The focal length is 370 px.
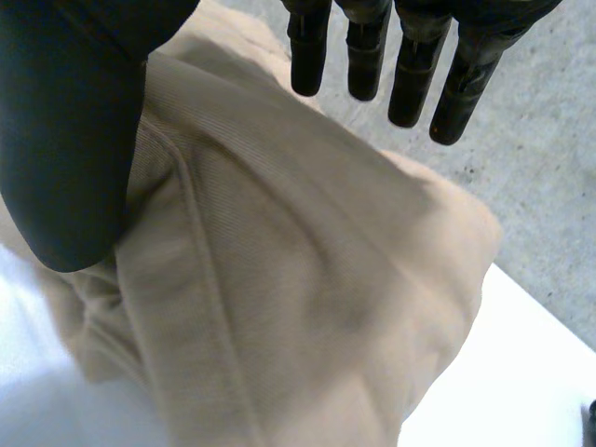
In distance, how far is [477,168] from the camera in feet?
1.731

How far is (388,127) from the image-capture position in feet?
1.959

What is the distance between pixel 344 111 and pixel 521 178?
11.73 inches

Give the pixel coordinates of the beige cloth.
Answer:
(306,279)

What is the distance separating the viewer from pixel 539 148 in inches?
19.02

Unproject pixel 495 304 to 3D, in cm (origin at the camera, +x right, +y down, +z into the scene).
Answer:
(20.0, 8.3, 36.2)

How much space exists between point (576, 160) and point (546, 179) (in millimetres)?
39

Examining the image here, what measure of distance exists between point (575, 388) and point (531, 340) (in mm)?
47

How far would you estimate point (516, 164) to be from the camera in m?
0.499

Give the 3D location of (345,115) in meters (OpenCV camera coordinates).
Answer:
(0.088, -0.183, 0.641)

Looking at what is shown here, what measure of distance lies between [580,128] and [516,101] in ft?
0.273

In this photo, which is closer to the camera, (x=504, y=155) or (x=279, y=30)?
(x=504, y=155)

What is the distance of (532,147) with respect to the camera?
488 mm

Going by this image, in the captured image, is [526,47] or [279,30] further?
[279,30]

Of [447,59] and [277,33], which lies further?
[277,33]

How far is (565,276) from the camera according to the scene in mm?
475

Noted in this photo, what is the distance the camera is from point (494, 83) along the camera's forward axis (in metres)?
0.507

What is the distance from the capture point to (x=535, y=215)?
0.490 meters
